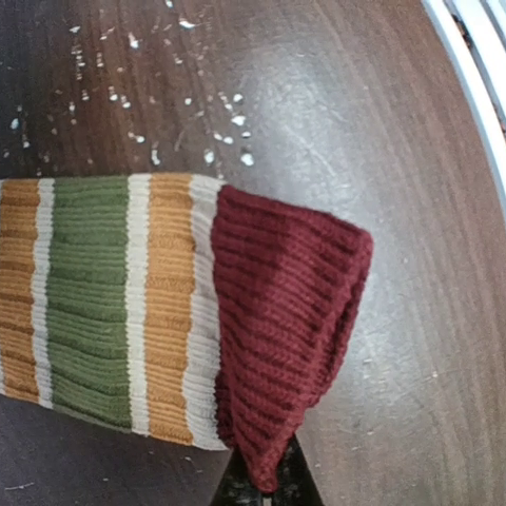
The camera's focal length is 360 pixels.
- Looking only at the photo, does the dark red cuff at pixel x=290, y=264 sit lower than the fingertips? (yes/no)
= No
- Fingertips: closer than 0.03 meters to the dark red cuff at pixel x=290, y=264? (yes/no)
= No
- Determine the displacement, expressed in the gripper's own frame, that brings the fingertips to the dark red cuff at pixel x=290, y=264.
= Right 0.005 meters, up 0.055 meters, forward 0.006 meters
